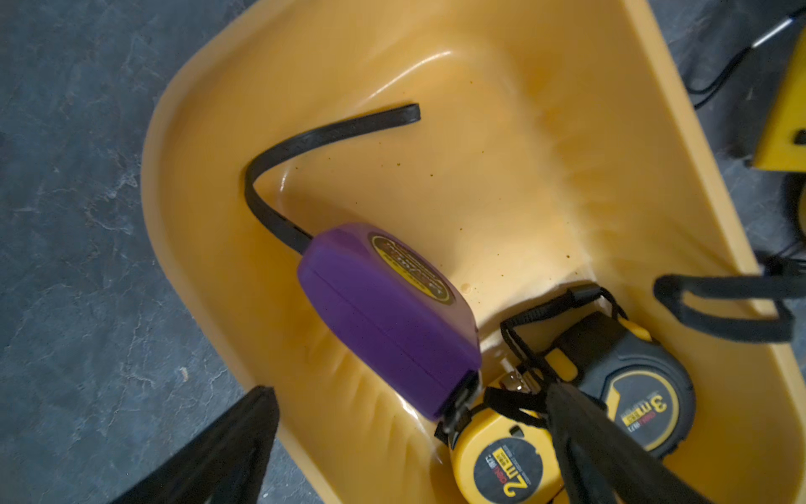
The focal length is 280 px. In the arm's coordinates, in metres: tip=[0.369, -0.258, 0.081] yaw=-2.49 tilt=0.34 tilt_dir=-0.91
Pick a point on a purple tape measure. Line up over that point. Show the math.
Purple tape measure: pixel (388, 323)
Where the gripper would land: (405, 324)
Gap right in the image ≈ -0.005 m
Gap up in the image ≈ 0.028 m
Image right, in the arm's axes = (cos(yaw), sin(yaw)) = (cos(-2.49), sin(-2.49)) = (-0.795, -0.606)
Image up, in the arm's axes = (-sin(yaw), cos(yaw)) = (0.606, -0.795)
Move = gap right · image right + gap up · image up = -0.005 · (-0.795, -0.606) + 0.028 · (0.606, -0.795) = (0.021, -0.019) m
New position = tip + move = (0.369, -0.258) + (0.021, -0.019) = (0.390, -0.277) m
Distance to move = √(0.021² + (-0.019)²) = 0.028 m
Already lined up (within 0.02 m)? 0.028 ≥ 0.02, so no
